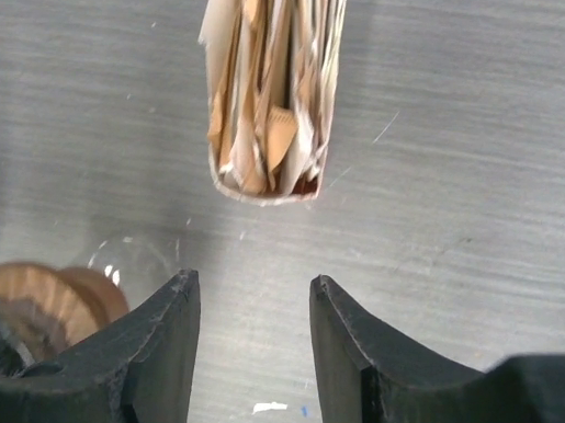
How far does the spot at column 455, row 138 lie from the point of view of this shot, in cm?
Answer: 35.0
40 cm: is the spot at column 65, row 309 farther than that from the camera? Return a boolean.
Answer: False
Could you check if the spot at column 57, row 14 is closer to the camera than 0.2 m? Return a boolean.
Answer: False
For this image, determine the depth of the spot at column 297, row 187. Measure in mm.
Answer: 240
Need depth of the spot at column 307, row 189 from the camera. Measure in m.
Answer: 0.240
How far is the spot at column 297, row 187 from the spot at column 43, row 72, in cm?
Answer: 26.0
